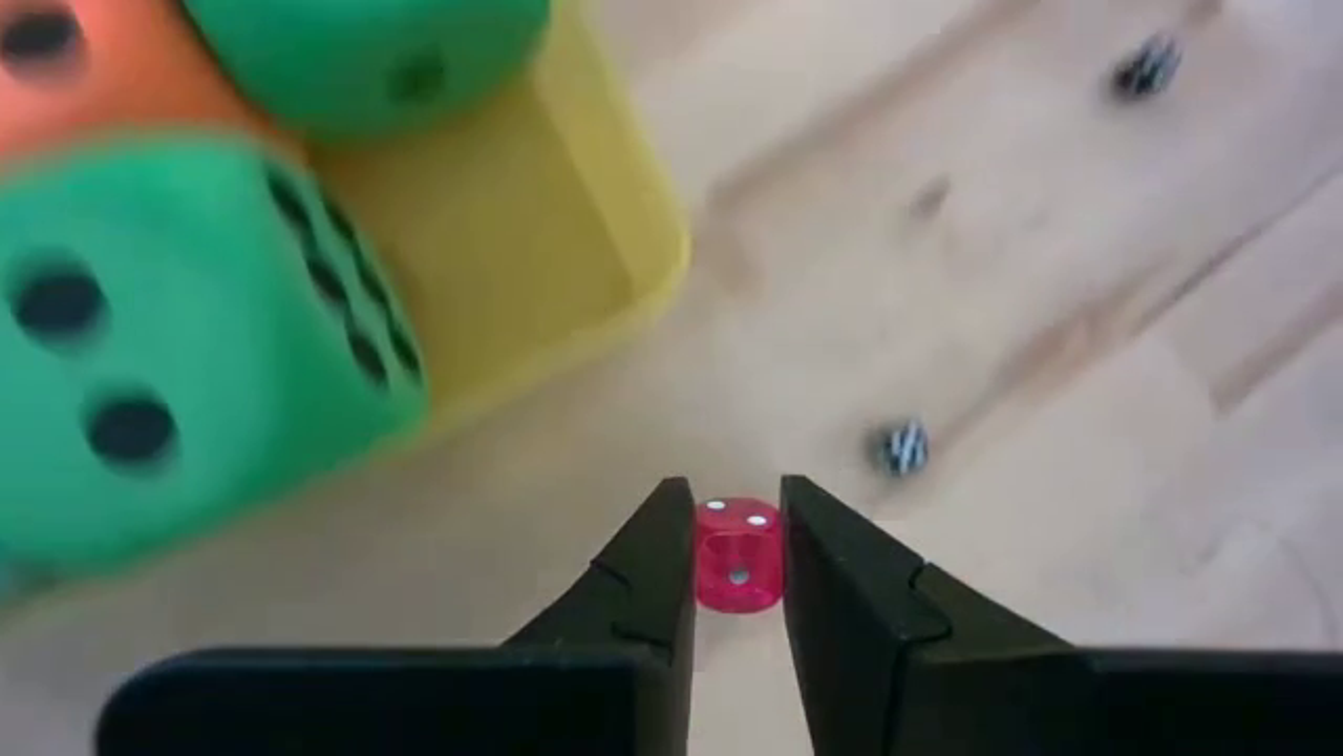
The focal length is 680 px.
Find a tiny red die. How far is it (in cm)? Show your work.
Location: (739, 523)
Endpoints: (739, 498), (739, 612)
Size in the image = 612 - 498 = 114 px
Real size ~ 1.7 cm
Distance = focal length * real size / size in the image = 680 * 1.7 / 114 = 10.1 cm
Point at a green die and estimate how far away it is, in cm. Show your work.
Location: (212, 376)
Endpoints: (212, 137), (212, 526)
Size in the image = 526 - 137 = 389 px
Real size ~ 8.3 cm
Distance = focal length * real size / size in the image = 680 * 8.3 / 389 = 14.5 cm
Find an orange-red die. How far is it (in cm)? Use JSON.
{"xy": [110, 72], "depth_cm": 13.9}
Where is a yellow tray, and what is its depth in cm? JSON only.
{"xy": [515, 208], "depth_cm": 22.8}
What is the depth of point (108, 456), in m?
0.131
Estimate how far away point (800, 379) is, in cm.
23.3
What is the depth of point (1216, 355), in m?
0.250
